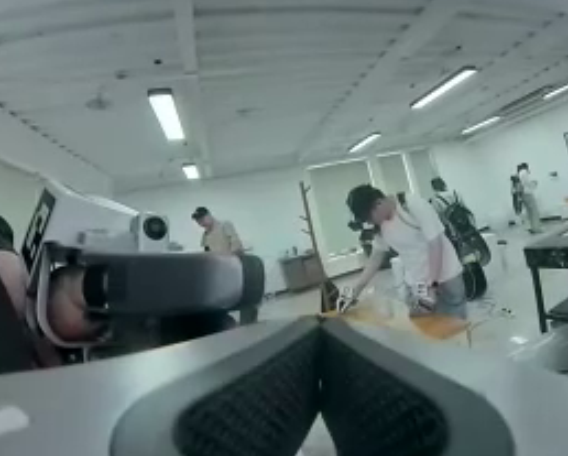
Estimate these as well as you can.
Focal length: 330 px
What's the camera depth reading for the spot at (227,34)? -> 7.5 feet
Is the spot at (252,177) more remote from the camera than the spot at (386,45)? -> yes
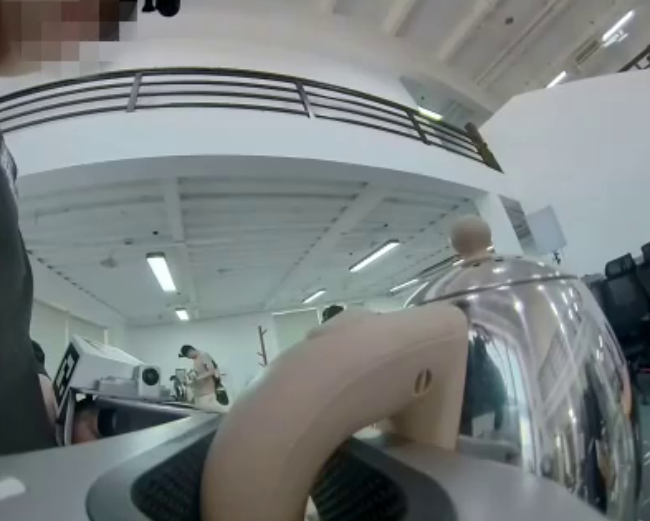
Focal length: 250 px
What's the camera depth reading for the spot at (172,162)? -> 4.5 feet
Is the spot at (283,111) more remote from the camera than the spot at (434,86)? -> no
